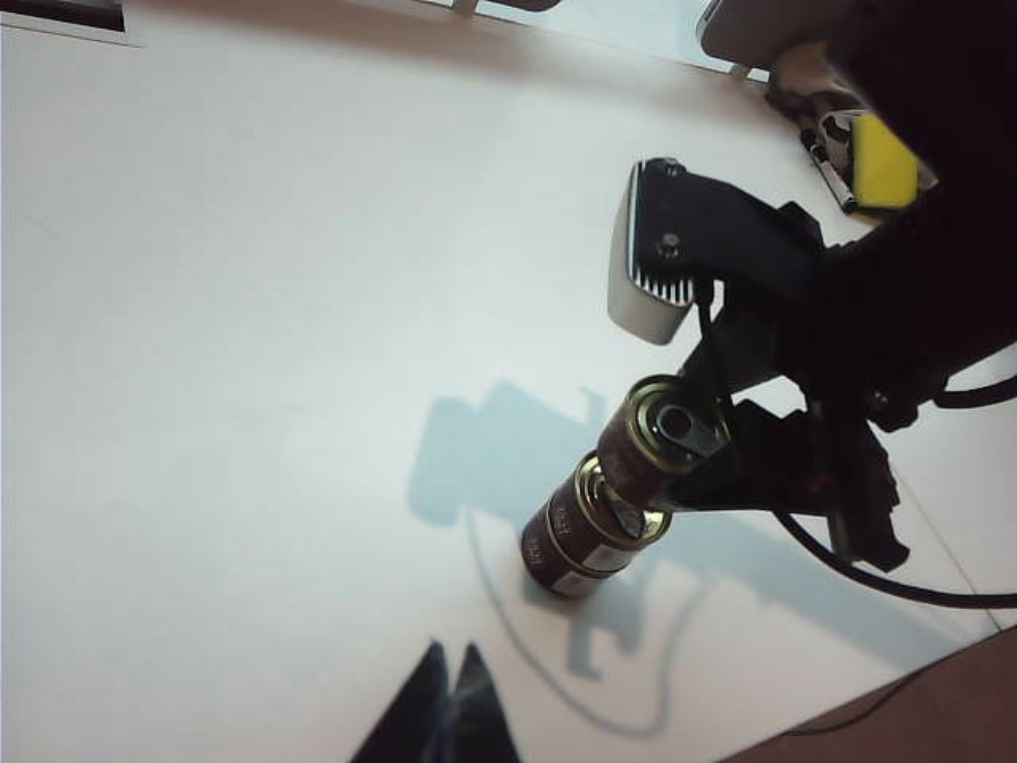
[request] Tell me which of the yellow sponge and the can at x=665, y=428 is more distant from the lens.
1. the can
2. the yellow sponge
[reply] 2
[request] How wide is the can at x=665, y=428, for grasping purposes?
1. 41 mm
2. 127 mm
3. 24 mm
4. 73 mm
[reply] 1
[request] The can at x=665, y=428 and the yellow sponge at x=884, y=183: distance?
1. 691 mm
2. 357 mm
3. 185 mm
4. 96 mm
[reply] 1
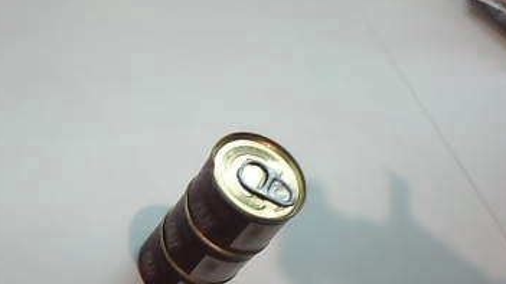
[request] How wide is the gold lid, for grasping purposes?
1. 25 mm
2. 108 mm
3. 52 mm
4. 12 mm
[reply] 3
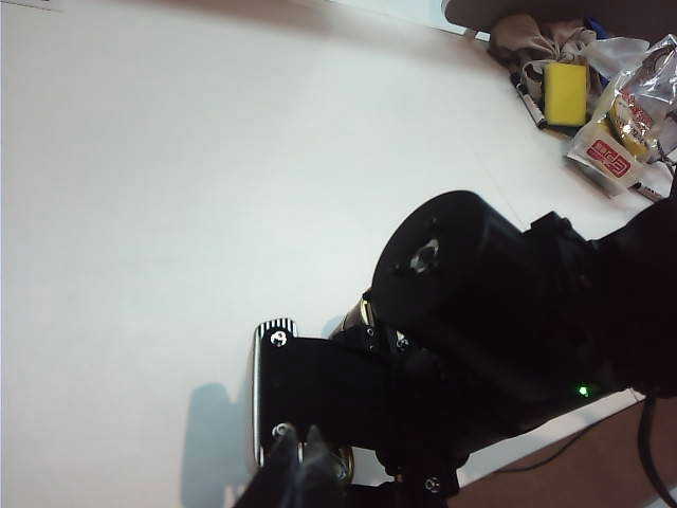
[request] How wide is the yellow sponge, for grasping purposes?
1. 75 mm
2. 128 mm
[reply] 1
